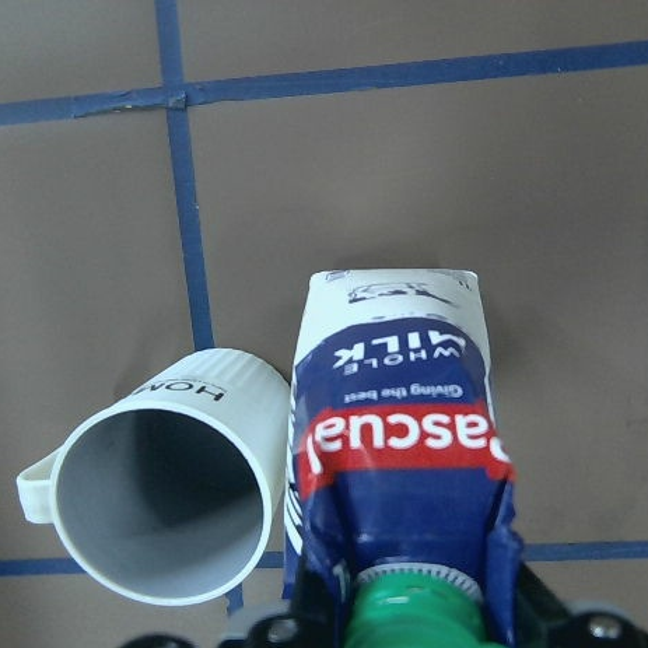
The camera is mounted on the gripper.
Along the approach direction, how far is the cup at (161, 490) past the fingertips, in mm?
about 149mm
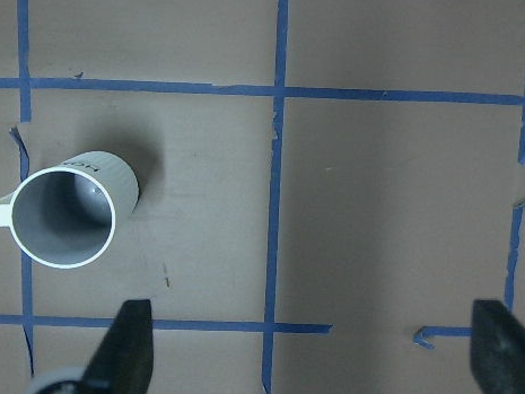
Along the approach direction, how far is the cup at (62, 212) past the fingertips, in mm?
about 332mm
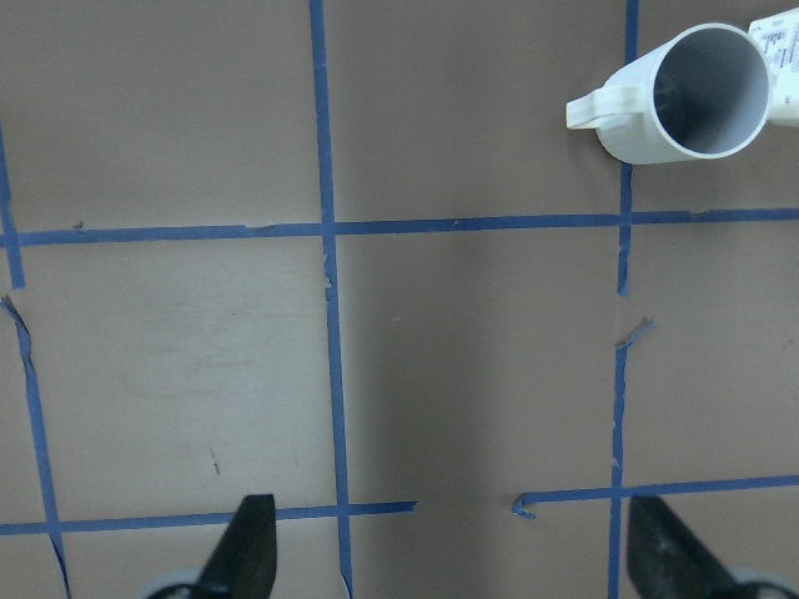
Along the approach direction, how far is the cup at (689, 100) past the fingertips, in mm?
about 311mm
